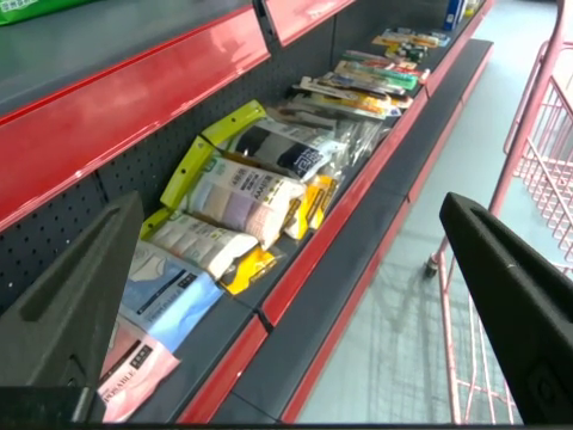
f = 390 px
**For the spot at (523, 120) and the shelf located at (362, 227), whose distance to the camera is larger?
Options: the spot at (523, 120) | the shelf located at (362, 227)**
the shelf located at (362, 227)

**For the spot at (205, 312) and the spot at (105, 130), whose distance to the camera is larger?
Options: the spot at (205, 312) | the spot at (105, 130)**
the spot at (205, 312)

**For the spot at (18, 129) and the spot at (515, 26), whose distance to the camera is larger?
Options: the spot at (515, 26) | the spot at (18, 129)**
the spot at (515, 26)

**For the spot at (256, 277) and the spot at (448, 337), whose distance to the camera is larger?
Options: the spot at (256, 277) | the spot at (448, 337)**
the spot at (448, 337)

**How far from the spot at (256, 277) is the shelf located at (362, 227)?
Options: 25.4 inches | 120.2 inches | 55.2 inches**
25.4 inches

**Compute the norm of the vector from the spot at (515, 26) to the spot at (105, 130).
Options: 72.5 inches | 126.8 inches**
126.8 inches

